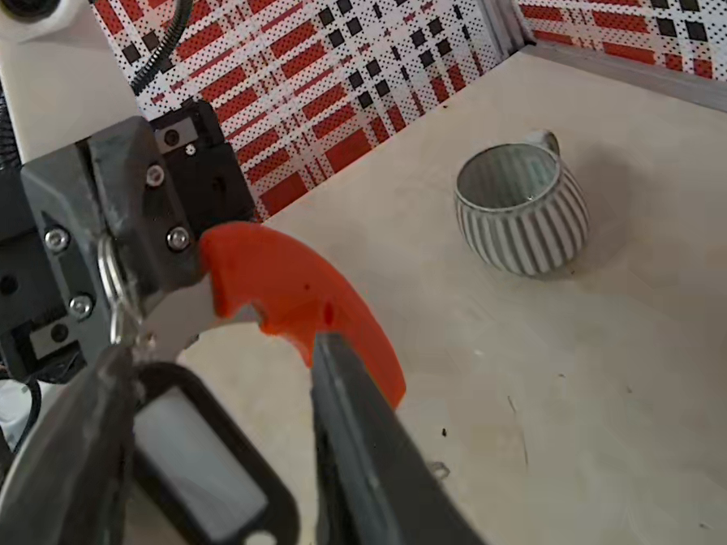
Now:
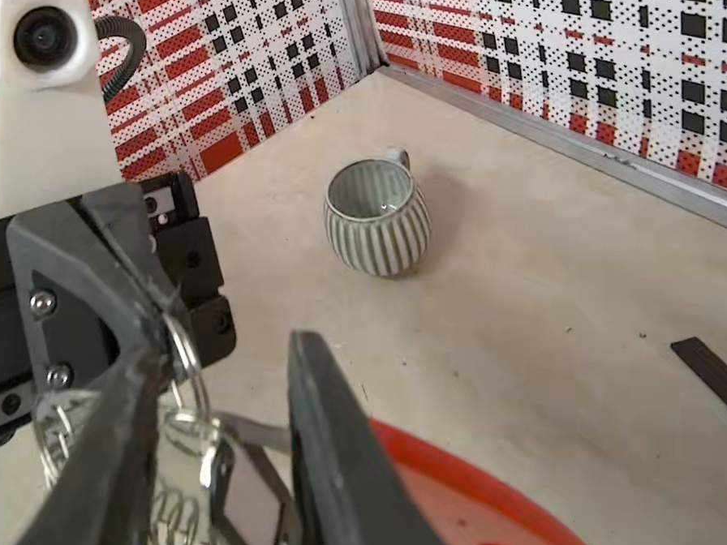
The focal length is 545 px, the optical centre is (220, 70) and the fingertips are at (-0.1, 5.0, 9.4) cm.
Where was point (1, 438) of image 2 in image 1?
[60, 367]
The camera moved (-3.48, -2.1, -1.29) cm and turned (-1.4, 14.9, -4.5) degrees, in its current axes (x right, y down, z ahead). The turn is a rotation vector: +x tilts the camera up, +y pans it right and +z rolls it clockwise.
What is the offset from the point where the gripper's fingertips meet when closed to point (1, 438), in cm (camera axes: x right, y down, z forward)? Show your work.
Match in image 1: (60, 367)
Lens distortion: small
With the camera's turn undone = (60, 367) rotated by (1.4, -14.9, 4.5) degrees = (-134, 366)
Shift in x = -134 - 1 = -135 px
Pixels from centre = -134 - 220 = -354 px
Depth = (focal length * move right - pixels from centre * move ahead) / shift = (545 * (-3.48) - (-354) * (-1.29)) / (-135) = (-1896.6 - 456.66) / (-135) = -2353.26 / (-135) = 17.4 cm
Right of the camera: about -7.1 cm
Down from the camera: about 11.0 cm
Offset = (right, down, depth) - fingertips = (-7.1, 11.0, 17.4) - (-0.1, 5.0, 9.4) = (-7.0, 6.0, 8.0) cm
Between the fingers? no
